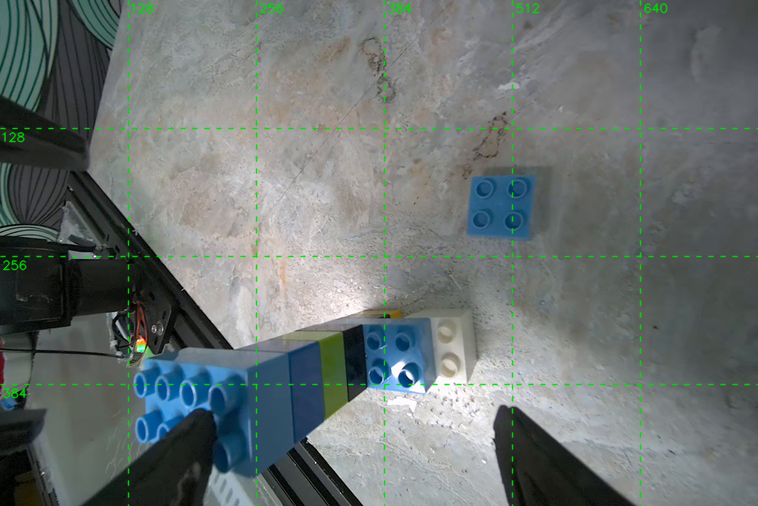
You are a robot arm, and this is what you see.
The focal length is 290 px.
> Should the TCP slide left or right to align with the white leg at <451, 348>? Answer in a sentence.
For the white leg at <451, 348>, it's right.
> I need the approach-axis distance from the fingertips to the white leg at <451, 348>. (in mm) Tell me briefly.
59 mm ahead.
